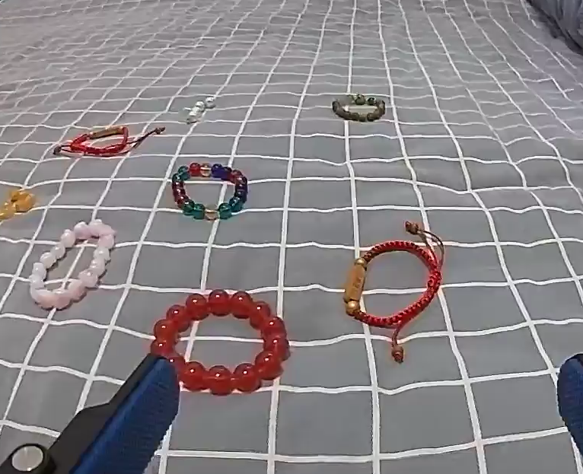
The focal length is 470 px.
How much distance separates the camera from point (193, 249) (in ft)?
1.006

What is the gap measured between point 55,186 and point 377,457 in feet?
1.093

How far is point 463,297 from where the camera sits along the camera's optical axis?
0.884 ft

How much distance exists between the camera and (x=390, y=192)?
0.347m

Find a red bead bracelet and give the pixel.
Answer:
(222, 341)

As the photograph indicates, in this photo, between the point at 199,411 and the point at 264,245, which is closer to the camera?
the point at 199,411

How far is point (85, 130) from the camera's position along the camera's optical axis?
45.5 cm

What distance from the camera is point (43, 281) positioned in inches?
11.51

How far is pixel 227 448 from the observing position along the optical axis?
0.200 metres

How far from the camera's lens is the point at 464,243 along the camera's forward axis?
30.3cm

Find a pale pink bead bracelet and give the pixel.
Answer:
(71, 263)

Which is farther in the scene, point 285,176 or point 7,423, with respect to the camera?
point 285,176

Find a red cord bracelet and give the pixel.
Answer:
[396,284]

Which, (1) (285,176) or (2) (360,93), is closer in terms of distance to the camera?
(1) (285,176)

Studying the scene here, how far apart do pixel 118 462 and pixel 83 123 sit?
46.3 centimetres

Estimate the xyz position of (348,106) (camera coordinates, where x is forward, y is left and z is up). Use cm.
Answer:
(48.0, -5.8, 13.8)

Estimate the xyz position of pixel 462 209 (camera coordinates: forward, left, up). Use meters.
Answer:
(0.329, -0.125, 0.020)

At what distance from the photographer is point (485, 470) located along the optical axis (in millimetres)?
180

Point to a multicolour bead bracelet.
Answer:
(210, 189)

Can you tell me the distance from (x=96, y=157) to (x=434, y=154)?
30.5 cm

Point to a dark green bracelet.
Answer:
(358, 106)

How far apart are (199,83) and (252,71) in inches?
2.88
